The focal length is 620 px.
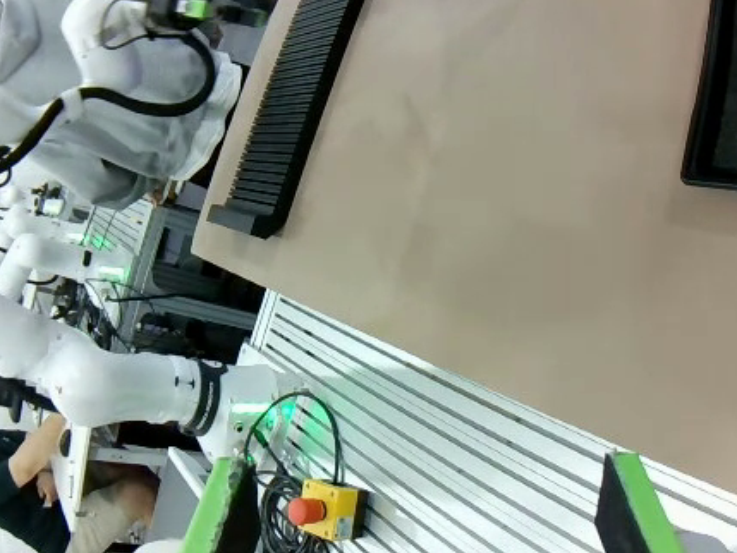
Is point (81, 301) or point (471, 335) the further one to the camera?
point (81, 301)

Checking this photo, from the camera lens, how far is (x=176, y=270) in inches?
84.19

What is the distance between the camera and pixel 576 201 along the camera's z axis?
20.16 inches

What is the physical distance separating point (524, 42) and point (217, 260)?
2.097ft

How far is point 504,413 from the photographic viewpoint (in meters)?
0.702

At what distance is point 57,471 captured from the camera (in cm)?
221.8

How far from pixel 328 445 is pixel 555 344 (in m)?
0.527

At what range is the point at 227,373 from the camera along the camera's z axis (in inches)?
40.07

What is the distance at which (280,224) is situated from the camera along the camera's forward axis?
34.84 inches

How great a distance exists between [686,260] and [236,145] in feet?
2.779

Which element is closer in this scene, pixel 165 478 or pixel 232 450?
pixel 232 450

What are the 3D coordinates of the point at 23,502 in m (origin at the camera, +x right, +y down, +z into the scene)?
(-1.414, 0.897, 2.127)

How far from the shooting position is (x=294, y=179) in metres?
0.883

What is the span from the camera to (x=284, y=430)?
3.336 feet

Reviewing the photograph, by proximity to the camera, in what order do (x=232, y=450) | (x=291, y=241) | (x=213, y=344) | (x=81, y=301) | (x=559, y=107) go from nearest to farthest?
(x=559, y=107) < (x=291, y=241) < (x=232, y=450) < (x=81, y=301) < (x=213, y=344)

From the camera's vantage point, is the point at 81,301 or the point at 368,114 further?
the point at 81,301

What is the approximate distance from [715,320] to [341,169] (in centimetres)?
53.3

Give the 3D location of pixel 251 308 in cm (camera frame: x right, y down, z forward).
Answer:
(-43.9, 11.8, 229.7)

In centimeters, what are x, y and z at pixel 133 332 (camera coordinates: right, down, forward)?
(-80.0, 18.5, 199.6)

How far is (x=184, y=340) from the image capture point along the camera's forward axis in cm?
236.9

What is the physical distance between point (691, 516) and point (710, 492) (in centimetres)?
3.1

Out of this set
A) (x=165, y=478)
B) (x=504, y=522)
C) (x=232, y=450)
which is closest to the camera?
(x=504, y=522)

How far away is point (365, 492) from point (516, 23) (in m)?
0.646
